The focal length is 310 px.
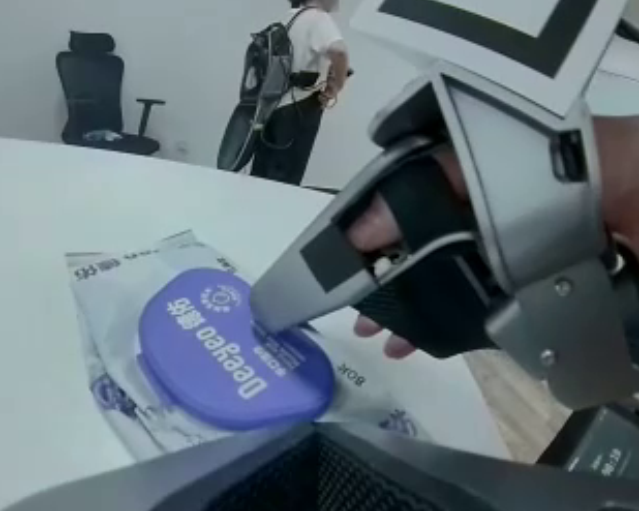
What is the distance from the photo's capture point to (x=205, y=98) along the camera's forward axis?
2.357m

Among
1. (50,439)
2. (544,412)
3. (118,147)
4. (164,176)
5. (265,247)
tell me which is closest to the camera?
(50,439)

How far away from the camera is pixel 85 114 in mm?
1680

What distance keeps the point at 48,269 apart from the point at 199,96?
103.35 inches

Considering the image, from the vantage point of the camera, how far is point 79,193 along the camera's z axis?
0.319 metres

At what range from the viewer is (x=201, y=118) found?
2.428 meters

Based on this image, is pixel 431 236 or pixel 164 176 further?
pixel 164 176

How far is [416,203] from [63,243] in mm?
282

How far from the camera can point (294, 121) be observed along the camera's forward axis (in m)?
1.636

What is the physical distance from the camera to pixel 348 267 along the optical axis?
0.408ft

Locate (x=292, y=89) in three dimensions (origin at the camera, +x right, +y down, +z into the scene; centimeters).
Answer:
(-14.1, -88.6, 156.4)

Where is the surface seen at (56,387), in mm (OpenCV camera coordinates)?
(-137, 67, 125)

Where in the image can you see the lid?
(216, 354)

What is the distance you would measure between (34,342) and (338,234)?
0.600 feet

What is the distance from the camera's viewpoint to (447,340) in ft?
0.491

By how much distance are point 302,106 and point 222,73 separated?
121.2 cm

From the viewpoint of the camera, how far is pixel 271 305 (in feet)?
0.477

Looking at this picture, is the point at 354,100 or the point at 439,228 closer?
the point at 439,228
